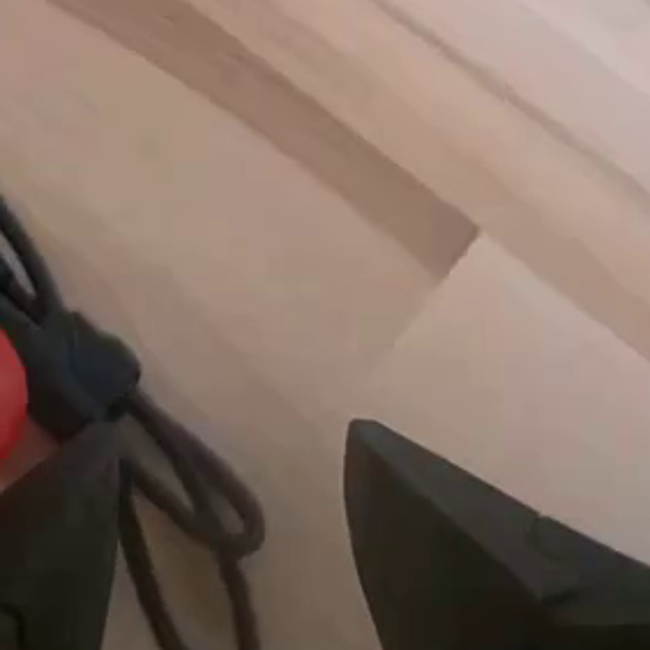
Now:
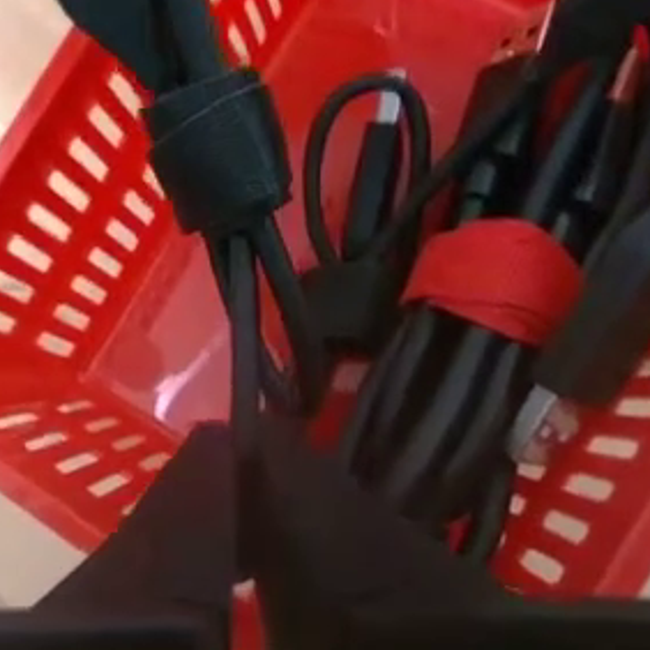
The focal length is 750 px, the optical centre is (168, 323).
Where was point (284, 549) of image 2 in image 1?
on the gripper
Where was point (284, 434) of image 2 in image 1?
on the gripper
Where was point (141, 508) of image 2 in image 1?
on the gripper
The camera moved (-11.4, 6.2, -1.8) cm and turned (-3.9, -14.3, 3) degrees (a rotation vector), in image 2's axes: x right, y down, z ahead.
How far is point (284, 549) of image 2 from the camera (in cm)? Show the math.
Match in image 1: it moves with the camera, so can't triangulate
Depth ≈ 7.7 cm
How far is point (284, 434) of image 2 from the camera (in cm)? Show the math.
Match in image 1: it moves with the camera, so can't triangulate
Depth ≈ 10.0 cm
